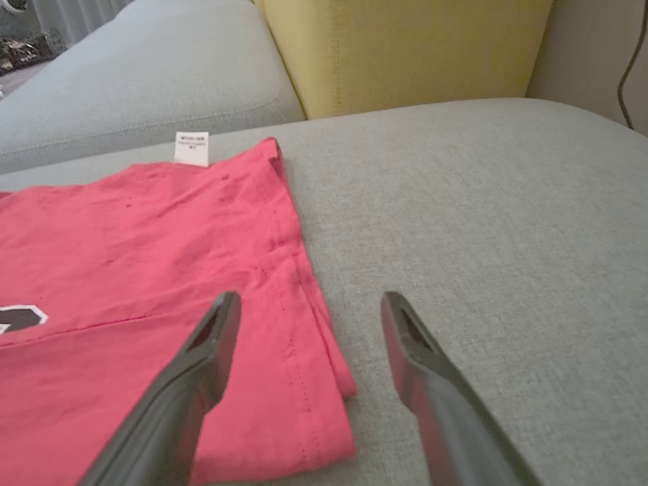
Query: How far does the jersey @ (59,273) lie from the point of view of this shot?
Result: 20 cm
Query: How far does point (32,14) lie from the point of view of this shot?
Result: 255 cm
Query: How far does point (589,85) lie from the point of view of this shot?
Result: 45 cm
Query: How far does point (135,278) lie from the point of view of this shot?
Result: 19 cm
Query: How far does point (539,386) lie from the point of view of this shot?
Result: 15 cm
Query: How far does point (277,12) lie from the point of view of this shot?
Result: 79 cm
